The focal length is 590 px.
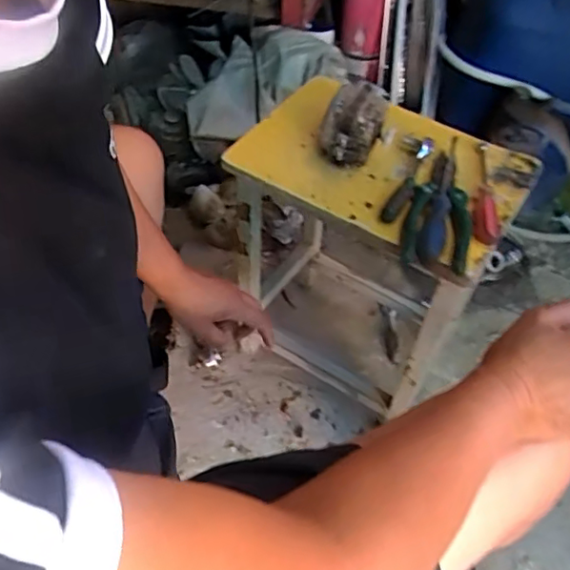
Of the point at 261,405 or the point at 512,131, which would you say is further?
the point at 512,131

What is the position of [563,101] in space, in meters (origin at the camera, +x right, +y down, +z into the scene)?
(0.537, -0.353, 1.136)

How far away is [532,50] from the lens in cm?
115.5

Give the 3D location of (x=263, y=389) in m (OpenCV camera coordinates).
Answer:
(-0.036, 0.177, 1.000)

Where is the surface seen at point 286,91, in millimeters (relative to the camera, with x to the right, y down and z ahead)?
(3, -375, 1147)

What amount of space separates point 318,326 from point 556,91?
0.649 meters

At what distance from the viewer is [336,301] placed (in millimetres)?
1163

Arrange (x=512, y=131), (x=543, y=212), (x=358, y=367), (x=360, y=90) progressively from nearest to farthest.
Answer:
(x=360, y=90) < (x=358, y=367) < (x=512, y=131) < (x=543, y=212)

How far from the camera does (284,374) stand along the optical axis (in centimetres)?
102.1

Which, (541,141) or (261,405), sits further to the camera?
(541,141)

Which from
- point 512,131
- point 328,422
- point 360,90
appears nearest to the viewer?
point 360,90

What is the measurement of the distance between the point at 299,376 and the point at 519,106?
0.683 meters

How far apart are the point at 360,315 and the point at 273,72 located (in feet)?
1.646

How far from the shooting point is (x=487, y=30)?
1.184 m

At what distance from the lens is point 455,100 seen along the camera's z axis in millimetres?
1276

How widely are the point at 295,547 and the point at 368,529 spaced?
38 millimetres

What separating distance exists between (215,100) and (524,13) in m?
0.622

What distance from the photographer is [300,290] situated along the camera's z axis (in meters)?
1.148

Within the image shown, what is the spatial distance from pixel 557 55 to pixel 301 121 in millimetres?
667

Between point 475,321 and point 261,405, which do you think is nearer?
point 261,405

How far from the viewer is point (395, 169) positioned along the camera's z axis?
2.342 feet

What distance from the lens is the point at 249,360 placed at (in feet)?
3.373

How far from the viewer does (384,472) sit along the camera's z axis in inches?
11.62
